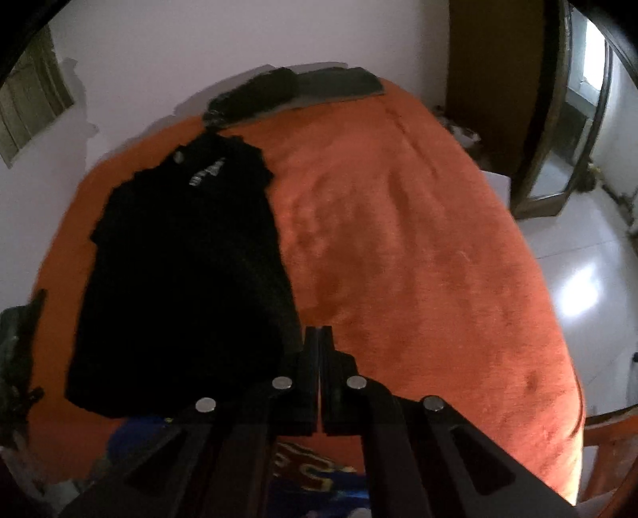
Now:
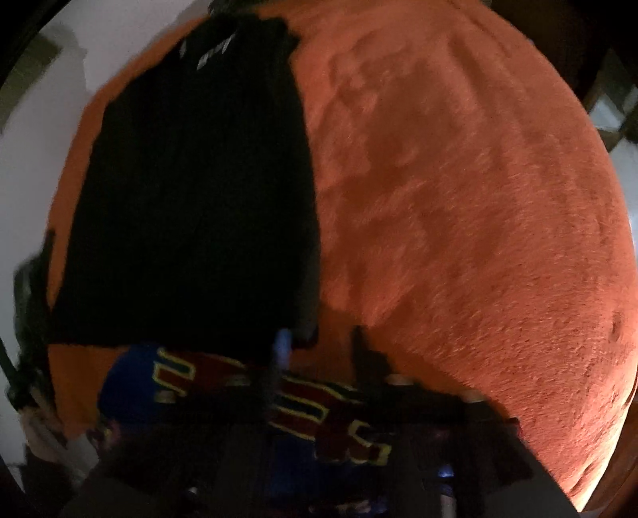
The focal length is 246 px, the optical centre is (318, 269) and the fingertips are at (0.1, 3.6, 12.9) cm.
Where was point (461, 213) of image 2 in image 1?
[377, 330]
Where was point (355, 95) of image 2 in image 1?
[310, 238]
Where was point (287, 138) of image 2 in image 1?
[263, 274]
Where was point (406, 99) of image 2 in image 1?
[346, 243]
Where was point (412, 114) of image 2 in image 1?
[349, 257]
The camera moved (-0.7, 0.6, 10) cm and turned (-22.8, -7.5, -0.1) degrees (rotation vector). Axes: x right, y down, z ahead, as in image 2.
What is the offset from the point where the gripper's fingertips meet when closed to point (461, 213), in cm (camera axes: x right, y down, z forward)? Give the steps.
Match in image 1: (377, 330)
Lens distortion: too large to triangulate
Estimated depth ≈ 15.5 cm
Right of the camera ≈ 10.5 cm
Down from the camera ≈ -4.1 cm
From the fingertips = (right, down, depth) - fingertips = (10.5, -4.1, 15.5) - (0.1, 3.6, 12.9) = (10.4, -7.7, 2.6) cm
Between the fingers? no
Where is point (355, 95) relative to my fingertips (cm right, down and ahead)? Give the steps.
Match in image 1: (310, 238)
Lens distortion: too large to triangulate
Estimated depth ≈ 20.3 cm
Right of the camera ≈ 3.8 cm
Down from the camera ≈ -17.8 cm
From the fingertips = (right, down, depth) - fingertips = (3.8, -17.8, 20.3) - (0.1, 3.6, 12.9) = (3.7, -21.4, 7.4) cm
Between the fingers? no
